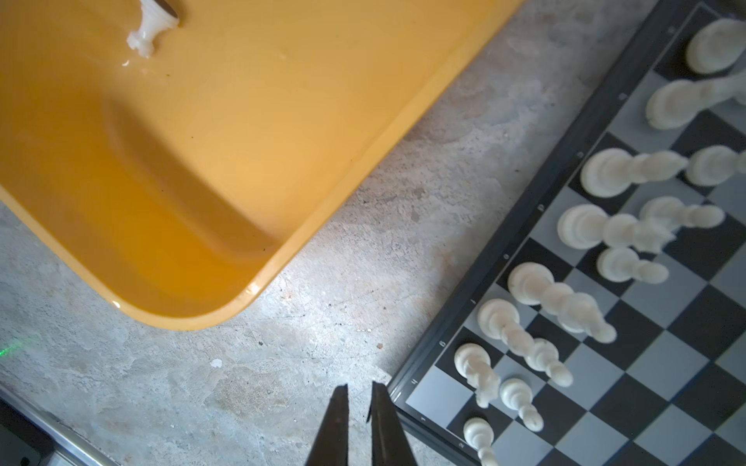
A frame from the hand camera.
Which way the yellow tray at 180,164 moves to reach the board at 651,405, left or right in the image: right.
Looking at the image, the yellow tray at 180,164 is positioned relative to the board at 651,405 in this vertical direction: up.
